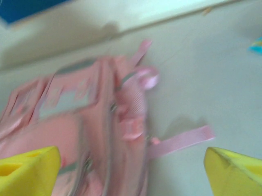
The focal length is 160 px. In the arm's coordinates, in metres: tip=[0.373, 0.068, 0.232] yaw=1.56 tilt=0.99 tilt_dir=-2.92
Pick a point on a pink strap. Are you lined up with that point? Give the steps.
Pink strap: pixel (180, 141)
Going straight down, the gripper lands at: (172, 173)
Error right in the picture ≈ 0.018 m
Error up in the picture ≈ 0.053 m
Picture right, in the arm's axes = (cos(yaw), sin(yaw)) = (cos(1.56), sin(1.56)) = (0.011, 1.000)
Picture up, in the arm's axes = (-sin(yaw), cos(yaw)) = (-1.000, 0.011)
Move = error right × picture right + error up × picture up = 0.018 × (0.011, 1.000) + 0.053 × (-1.000, 0.011) = (-0.053, 0.019) m
Target = tip + move = (0.373, 0.068) + (-0.053, 0.019) = (0.320, 0.087) m
Length of the move = √((-0.053)² + 0.019²) = 0.056 m
Lined up (within 0.02 m)? 0.056 ≥ 0.02, so no
